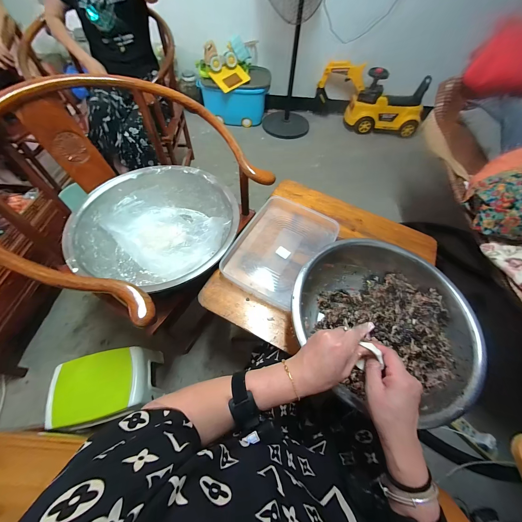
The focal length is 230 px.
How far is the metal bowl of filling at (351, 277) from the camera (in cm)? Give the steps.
Edge pixels: (302, 268), (481, 392)
Actual size ~ 50.8 cm
Size in pixels = sqrt((481 - 302)**2 + (392 - 268)**2) = 218 px
Depth = focal length * actual size / size in pixels = 230 * 50.8 / 218 = 53.6 cm
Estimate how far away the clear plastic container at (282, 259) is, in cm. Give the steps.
Edge pixels: (306, 207), (249, 293)
Actual size ~ 31.3 cm
Size in pixels = sqrt((306 - 249)**2 + (293 - 207)**2) = 103 px
Depth = focal length * actual size / size in pixels = 230 * 31.3 / 103 = 69.9 cm
